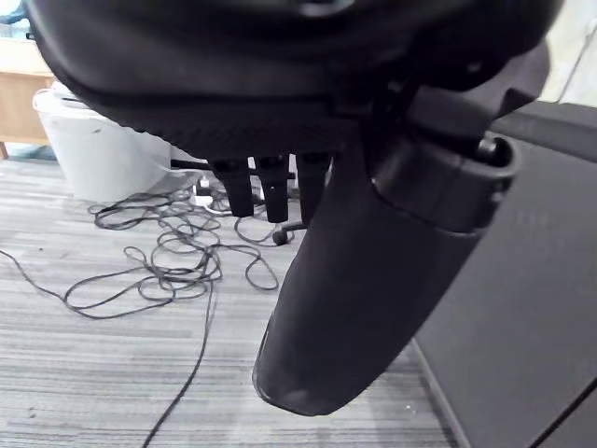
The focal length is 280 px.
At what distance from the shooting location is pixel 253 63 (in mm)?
49

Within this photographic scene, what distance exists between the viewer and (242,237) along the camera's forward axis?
1.15 m

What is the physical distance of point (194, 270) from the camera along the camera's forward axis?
946 mm

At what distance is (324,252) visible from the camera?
7.9cm

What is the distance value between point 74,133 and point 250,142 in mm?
1345

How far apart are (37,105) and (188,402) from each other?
3.881 ft

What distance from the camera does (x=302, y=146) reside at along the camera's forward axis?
0.232ft

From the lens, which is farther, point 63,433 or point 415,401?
point 415,401

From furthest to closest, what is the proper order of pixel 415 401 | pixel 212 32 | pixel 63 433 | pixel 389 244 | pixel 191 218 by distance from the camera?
pixel 191 218 → pixel 415 401 → pixel 63 433 → pixel 389 244 → pixel 212 32

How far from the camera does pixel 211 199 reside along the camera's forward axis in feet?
4.36

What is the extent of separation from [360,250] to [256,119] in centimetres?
3.9

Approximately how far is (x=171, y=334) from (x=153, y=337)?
0.04 metres

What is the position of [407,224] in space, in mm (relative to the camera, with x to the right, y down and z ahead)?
(21, -3, 63)

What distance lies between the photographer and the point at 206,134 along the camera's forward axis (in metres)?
0.07

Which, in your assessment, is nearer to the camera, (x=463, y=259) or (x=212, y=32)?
(x=212, y=32)

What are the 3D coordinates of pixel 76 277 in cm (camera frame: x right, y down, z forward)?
(-68.6, 11.7, 83.3)

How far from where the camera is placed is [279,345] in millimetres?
111

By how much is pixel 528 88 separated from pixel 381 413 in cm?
74.8

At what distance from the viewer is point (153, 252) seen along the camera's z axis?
3.227 ft

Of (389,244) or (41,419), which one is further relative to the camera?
(41,419)

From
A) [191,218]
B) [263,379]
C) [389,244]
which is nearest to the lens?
[389,244]

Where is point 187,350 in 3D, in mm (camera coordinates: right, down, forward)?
(-305, 277, 699)

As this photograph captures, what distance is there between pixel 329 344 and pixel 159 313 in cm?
82.4
